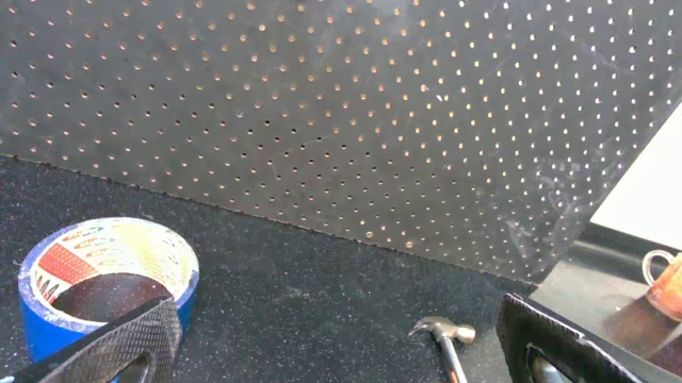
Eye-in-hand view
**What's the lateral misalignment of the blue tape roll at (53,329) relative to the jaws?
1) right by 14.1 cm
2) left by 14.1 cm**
2

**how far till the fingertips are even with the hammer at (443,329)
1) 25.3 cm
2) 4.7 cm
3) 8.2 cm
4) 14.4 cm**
4

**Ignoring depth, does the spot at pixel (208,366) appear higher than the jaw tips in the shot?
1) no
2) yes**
1

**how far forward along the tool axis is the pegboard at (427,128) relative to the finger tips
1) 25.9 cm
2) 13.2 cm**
1

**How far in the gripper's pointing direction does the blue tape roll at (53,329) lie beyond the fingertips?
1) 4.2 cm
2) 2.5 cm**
1

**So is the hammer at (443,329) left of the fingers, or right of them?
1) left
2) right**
2

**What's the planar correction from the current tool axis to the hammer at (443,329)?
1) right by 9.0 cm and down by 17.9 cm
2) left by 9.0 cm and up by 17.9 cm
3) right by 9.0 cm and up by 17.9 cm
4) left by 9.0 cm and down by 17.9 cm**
1

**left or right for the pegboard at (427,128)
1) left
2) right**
2

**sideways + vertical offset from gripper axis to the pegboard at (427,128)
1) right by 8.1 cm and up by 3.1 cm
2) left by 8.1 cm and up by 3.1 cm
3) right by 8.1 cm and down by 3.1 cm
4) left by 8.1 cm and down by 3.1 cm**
3

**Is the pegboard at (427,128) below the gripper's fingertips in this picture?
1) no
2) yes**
1

